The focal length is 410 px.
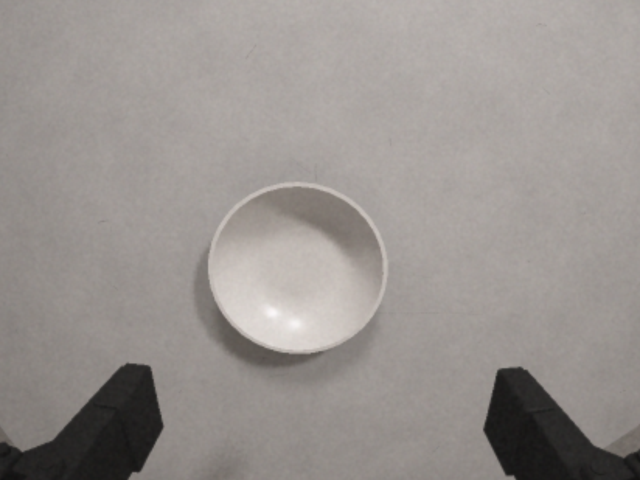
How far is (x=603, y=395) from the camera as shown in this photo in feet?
1.15

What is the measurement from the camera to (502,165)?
294 mm

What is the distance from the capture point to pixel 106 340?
0.33 meters

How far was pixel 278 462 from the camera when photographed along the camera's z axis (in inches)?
14.05

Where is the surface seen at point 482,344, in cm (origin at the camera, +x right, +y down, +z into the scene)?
(14.2, 9.1, 32.9)

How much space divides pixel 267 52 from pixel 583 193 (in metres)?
0.28

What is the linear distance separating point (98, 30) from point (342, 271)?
0.911ft

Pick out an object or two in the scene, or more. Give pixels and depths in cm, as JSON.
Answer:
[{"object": "bowl", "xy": [297, 267], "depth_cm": 30.7}]

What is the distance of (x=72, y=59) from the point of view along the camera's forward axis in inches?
10.59

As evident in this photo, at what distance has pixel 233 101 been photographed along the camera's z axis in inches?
11.10

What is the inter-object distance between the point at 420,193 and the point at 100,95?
0.26 meters

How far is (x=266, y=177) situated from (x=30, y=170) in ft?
0.70

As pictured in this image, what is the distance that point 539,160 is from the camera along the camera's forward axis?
0.29 m

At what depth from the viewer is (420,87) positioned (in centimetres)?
28.1

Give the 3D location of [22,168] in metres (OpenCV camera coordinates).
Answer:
(-0.261, -0.065, 0.288)
